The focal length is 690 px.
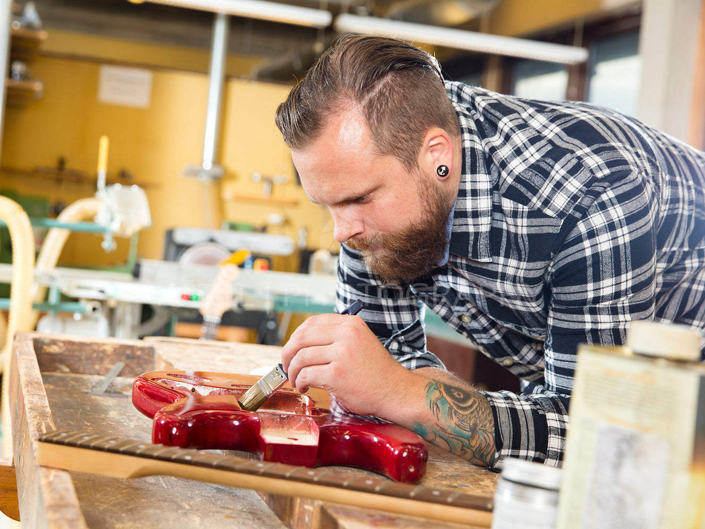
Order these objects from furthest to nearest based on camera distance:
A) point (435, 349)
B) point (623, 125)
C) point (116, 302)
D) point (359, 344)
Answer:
point (435, 349), point (116, 302), point (623, 125), point (359, 344)

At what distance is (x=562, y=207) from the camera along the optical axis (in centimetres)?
89

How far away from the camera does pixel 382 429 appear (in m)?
0.76

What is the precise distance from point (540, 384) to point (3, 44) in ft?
13.4

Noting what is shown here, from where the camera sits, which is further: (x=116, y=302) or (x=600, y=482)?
(x=116, y=302)

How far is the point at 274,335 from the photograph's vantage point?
3720 mm

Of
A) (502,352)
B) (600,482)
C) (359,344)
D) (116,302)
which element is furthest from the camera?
(116,302)

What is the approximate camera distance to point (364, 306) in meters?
1.22

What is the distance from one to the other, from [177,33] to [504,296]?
225 inches

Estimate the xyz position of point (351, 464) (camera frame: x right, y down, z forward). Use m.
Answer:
(0.00, 0.22, 0.76)

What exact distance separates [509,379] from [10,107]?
12.9ft

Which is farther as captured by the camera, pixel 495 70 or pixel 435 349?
pixel 495 70

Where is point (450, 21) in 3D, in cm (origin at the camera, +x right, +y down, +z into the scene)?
(71, -176, 502)

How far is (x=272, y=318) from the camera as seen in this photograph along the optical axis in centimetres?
330

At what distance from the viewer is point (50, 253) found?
10.0 feet

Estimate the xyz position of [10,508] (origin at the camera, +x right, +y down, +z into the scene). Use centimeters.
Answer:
(-46, 33, 93)

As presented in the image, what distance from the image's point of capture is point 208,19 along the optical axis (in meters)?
6.07

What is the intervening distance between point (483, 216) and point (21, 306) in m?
1.96

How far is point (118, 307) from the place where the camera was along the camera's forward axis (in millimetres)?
2815

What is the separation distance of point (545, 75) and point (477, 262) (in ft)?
16.0

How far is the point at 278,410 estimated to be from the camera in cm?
85

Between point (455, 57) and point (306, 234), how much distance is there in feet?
7.14

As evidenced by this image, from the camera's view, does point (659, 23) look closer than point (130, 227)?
No
